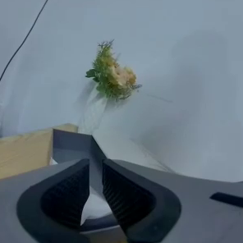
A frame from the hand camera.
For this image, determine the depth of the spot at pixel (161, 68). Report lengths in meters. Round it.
About 0.43 meters.
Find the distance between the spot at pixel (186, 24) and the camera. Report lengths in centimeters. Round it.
About 39 centimeters.
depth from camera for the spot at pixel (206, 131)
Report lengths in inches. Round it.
About 17 inches.
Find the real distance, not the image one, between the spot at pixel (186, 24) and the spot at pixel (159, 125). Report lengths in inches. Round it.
About 17 inches.
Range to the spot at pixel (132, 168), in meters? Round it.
About 0.10 meters.
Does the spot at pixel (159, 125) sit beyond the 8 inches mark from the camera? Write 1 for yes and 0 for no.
1
